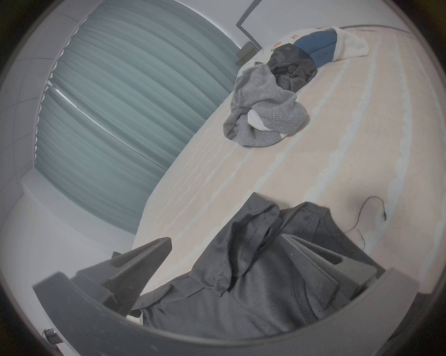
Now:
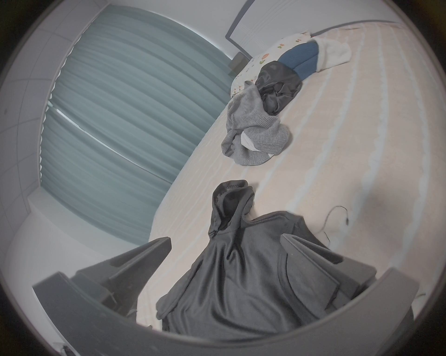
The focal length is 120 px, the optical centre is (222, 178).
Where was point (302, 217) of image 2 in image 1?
[328, 209]
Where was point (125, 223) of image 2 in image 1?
[117, 209]
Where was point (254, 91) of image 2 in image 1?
[266, 67]
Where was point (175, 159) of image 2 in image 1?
[171, 146]
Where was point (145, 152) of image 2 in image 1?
[142, 136]
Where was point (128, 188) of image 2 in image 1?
[121, 172]
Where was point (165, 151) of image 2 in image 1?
[162, 137]
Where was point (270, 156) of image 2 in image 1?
[282, 136]
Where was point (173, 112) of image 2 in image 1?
[174, 97]
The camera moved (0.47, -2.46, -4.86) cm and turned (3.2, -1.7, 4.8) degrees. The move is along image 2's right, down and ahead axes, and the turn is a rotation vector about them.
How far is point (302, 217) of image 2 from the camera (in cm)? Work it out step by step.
In image 1: (328, 209)
Lens distortion: too large to triangulate
Estimated depth: about 13.8 cm
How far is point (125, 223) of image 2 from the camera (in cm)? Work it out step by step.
In image 1: (117, 209)
Lens distortion: too large to triangulate
Estimated depth: about 160.1 cm
